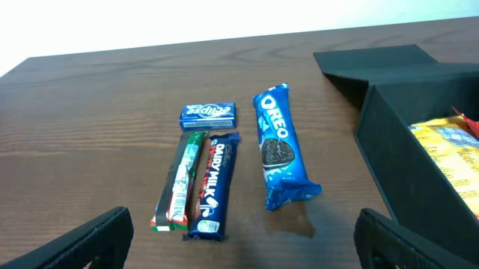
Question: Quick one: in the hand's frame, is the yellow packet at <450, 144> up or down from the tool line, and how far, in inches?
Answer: Down 1.5 inches.

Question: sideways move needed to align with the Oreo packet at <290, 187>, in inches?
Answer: Right 1.8 inches.

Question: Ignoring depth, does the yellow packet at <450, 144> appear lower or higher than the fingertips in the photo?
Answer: Higher.

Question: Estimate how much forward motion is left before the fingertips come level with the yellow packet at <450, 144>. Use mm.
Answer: Around 136 millimeters.

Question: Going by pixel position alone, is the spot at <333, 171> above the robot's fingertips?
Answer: Yes.

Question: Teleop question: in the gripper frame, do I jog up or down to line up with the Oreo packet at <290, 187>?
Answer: Down.

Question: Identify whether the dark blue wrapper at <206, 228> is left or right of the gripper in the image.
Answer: Left.

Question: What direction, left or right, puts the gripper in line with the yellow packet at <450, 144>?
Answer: Right.

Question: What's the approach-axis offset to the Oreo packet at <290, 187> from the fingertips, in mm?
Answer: Around 113 millimeters.

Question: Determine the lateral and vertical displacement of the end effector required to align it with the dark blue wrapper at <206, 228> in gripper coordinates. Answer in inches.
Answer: Left 1.2 inches, then down 4.1 inches.

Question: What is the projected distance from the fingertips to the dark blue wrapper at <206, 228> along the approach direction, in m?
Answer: Around 0.092 meters.

